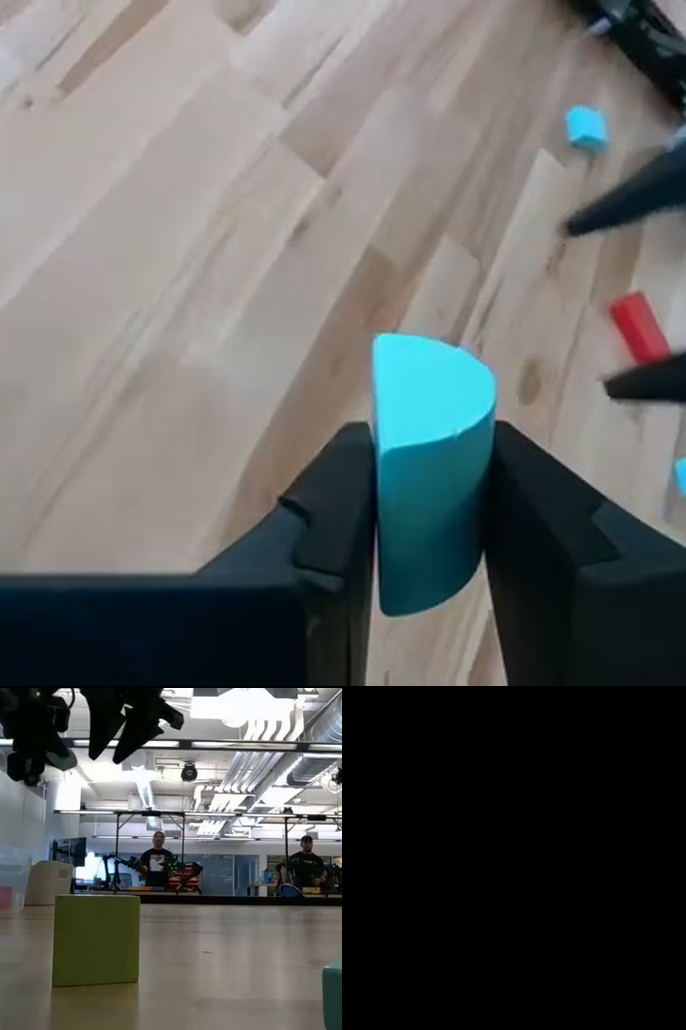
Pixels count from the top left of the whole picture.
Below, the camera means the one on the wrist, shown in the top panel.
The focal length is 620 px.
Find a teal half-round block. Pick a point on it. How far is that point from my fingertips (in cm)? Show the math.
Where the fingertips would meet: pixel (427, 456), depth ≈ 11.0 cm
Teal half-round block: pixel (433, 464), depth ≈ 8.9 cm
Ahead = object depth - fingertip depth = 8.9 - 11.0 = -2.1 cm
Right of the fingertips ≈ -0.1 cm
Down from the fingertips ≈ -0.2 cm
Total distance = sqrt(ahead^2 + right^2 + down^2) = sqrt((-2.1)^2 + (-0.1)^2 + (-0.2)^2) = 2.1 cm
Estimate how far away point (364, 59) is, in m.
0.43
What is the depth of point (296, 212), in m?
0.37
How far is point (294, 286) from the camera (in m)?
0.35
